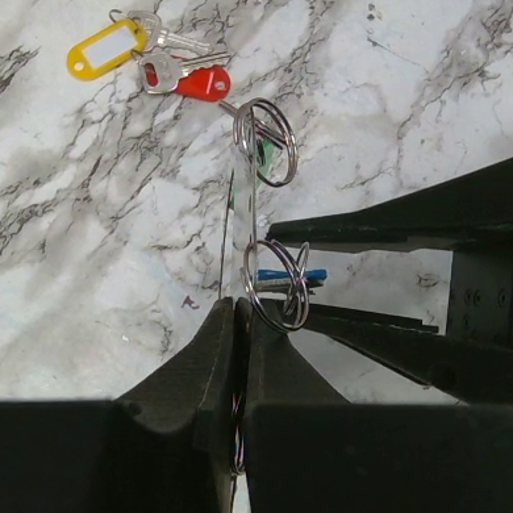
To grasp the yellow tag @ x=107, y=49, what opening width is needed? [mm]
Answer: Maybe 22 mm.
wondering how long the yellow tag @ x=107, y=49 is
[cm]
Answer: Roughly 4.8 cm.
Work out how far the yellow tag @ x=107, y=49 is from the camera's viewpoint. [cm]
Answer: About 29.5 cm from the camera.
